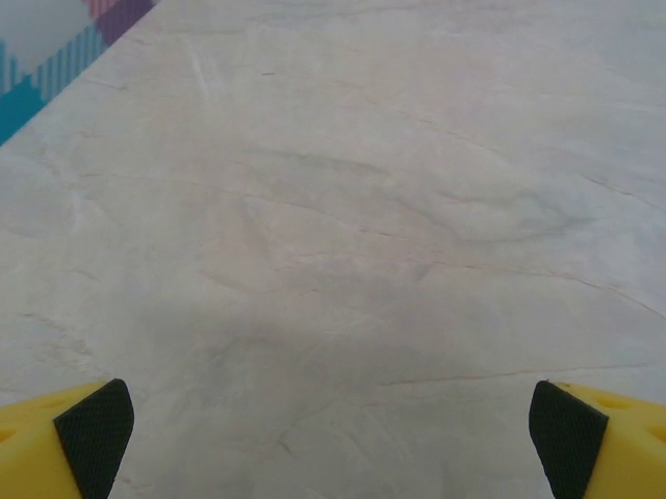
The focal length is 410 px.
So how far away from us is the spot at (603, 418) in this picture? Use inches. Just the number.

2.8

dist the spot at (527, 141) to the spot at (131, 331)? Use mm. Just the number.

220

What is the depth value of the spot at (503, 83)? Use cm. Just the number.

25.5

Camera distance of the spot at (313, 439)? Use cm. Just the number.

14.2

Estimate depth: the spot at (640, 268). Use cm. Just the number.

17.4

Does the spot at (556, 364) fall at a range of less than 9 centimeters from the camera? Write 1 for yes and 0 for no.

0

